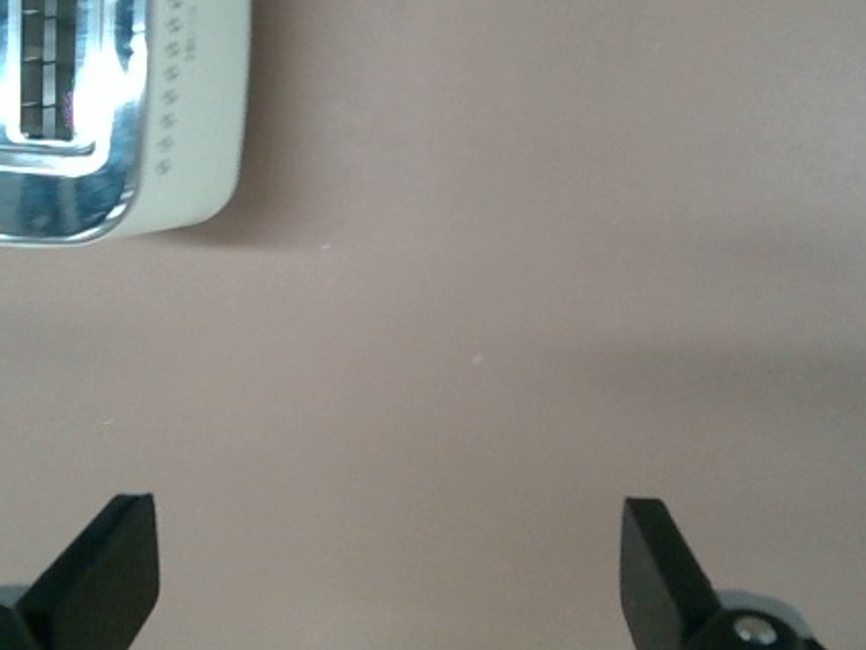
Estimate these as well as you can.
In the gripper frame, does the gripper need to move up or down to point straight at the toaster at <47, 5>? Up
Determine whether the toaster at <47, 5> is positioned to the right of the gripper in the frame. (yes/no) No
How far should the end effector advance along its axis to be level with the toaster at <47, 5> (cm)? Approximately 29.5 centimetres
